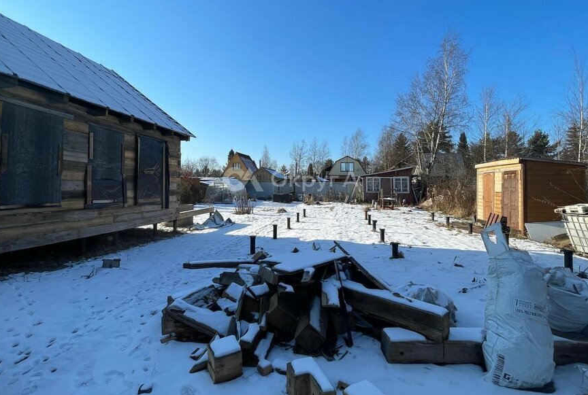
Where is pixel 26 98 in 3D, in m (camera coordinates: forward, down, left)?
(5.58, -1.95, 5.35)

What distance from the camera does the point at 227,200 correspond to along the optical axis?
2838 cm

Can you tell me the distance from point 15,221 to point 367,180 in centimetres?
2618

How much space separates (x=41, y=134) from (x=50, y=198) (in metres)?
1.36

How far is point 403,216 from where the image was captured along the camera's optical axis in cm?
1685

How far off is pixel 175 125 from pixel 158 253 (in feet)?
16.6

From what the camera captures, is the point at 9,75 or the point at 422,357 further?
the point at 9,75

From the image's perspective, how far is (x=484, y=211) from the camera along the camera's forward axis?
13.0 metres

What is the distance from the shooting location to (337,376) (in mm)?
2527

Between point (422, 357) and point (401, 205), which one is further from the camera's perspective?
point (401, 205)

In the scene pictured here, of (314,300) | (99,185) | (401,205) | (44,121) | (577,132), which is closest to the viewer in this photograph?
(314,300)

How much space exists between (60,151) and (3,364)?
197 inches

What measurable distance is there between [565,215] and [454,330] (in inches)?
309

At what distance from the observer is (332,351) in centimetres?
290

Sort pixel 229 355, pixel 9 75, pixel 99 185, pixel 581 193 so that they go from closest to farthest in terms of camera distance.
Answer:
pixel 229 355 < pixel 9 75 < pixel 99 185 < pixel 581 193

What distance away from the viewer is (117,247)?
26.0 ft

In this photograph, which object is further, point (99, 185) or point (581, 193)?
point (581, 193)

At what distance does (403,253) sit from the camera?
295 inches

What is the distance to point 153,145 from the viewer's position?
9175 mm

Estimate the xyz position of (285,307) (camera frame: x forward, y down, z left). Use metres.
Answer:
(3.03, 1.22, 0.09)

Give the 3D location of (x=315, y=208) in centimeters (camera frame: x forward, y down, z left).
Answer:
(2307, 97, -178)

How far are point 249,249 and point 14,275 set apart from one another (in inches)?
195

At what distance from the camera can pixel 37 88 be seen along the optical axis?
5.63 meters
